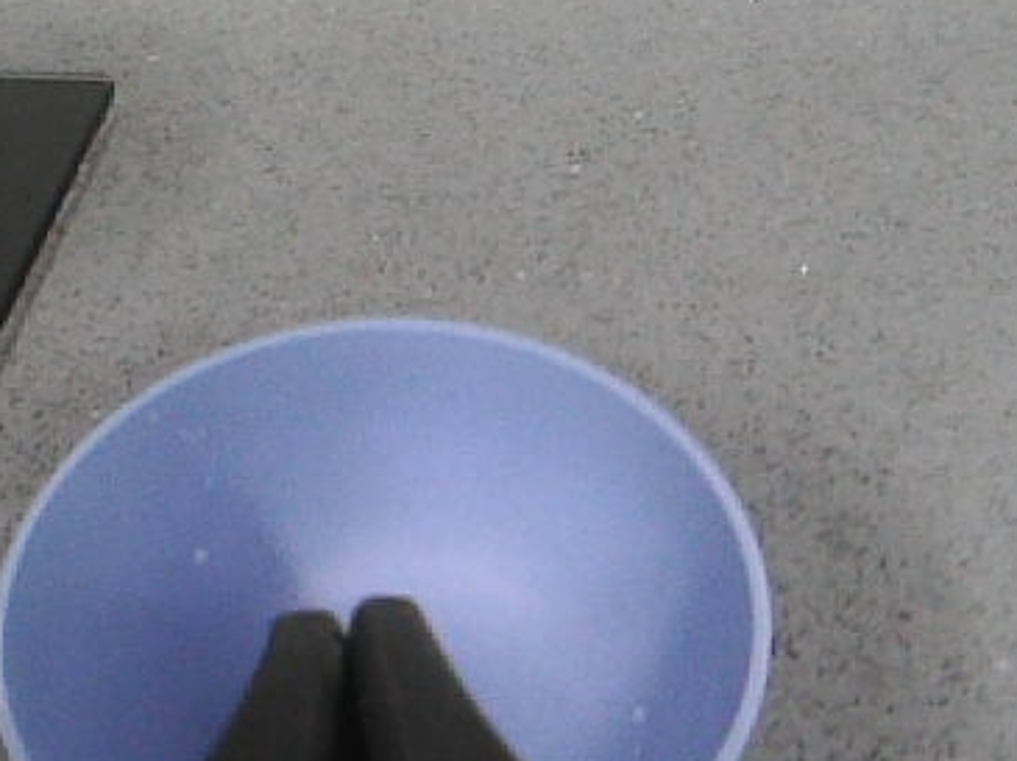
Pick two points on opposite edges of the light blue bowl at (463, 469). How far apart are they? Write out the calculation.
Real size ≈ 14.7 cm
Edges: (1, 595), (768, 603)
Size in the image = sqrt((768 - 1)^2 + (603 - 595)^2) = 767 px
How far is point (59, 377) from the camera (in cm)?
42.1
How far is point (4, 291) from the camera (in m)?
0.45
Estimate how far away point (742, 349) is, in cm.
40.8
